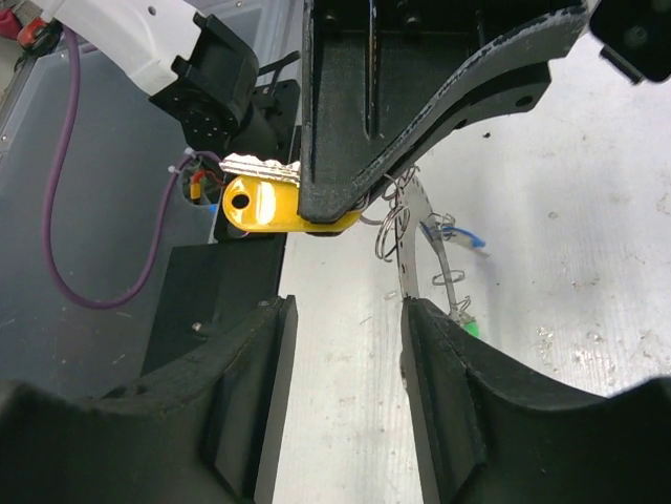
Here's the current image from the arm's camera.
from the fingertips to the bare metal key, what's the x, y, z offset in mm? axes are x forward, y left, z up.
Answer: (4, 36, 47)
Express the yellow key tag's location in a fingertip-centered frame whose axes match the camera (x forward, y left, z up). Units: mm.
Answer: (1, 29, 35)
